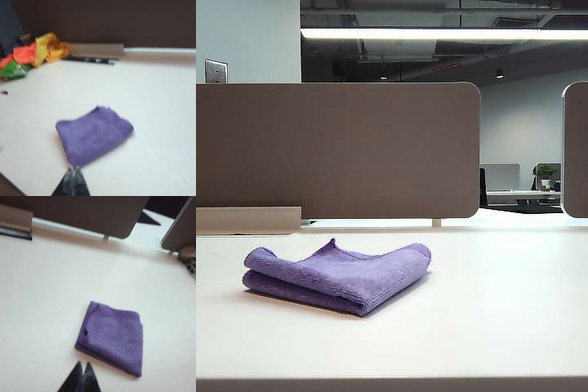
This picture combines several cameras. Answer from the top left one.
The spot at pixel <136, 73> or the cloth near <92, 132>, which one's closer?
the cloth near <92, 132>

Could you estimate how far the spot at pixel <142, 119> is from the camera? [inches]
18.9 inches

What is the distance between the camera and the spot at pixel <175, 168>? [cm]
35.3 centimetres

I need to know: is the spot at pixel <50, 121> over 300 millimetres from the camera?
yes

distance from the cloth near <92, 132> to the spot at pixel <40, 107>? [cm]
26.3 centimetres

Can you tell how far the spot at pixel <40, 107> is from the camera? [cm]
64.1 centimetres

